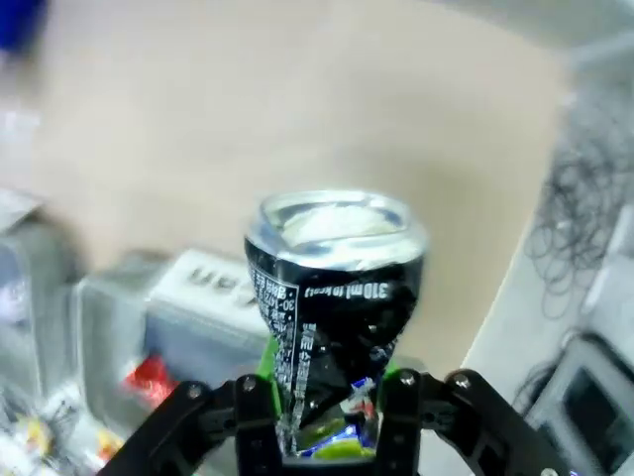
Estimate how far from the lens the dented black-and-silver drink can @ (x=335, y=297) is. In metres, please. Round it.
I'd estimate 0.10m.

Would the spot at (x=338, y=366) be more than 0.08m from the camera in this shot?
Yes.

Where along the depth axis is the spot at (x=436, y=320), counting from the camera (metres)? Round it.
Around 0.33m.

